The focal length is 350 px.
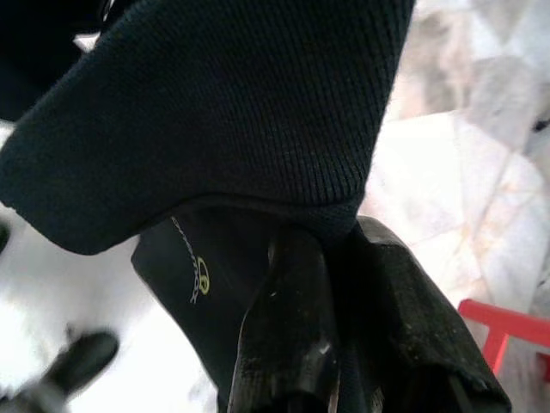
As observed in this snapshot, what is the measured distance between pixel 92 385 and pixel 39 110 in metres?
0.67

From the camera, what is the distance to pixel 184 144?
0.321ft

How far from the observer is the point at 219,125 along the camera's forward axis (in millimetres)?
84

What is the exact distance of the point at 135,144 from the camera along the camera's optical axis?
0.10 m

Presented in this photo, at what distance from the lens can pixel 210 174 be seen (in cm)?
9.8

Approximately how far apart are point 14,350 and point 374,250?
2.394 feet

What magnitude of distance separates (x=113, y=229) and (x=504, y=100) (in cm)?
115.6

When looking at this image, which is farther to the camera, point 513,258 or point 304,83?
point 513,258

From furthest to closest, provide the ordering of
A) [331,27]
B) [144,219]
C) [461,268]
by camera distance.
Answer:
[461,268] > [144,219] > [331,27]

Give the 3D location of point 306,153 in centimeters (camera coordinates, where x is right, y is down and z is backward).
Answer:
(0.7, -1.0, -7.3)

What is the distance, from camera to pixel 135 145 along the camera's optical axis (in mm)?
105

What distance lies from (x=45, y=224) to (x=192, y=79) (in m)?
0.10

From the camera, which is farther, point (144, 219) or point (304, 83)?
point (144, 219)

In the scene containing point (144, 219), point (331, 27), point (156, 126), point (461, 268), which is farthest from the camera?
point (461, 268)

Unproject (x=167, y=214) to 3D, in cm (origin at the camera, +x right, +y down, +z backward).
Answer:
(-3.9, 0.4, -12.3)

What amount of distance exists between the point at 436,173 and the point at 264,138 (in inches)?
34.84

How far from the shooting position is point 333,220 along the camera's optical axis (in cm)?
7.7

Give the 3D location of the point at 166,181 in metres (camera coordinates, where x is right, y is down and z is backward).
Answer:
(-0.035, -0.007, -0.112)

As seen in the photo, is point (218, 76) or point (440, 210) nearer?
point (218, 76)

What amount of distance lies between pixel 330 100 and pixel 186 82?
0.121 feet

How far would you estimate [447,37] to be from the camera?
932 millimetres

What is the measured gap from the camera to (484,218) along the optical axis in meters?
0.90

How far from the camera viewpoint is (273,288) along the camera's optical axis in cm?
6.2
